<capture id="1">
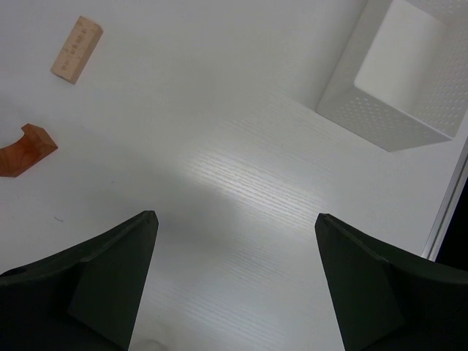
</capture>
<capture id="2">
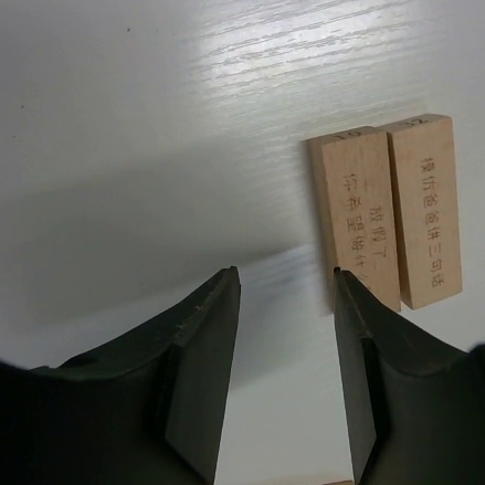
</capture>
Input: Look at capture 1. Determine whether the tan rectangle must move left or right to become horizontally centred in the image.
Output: right
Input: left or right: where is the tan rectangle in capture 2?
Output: right
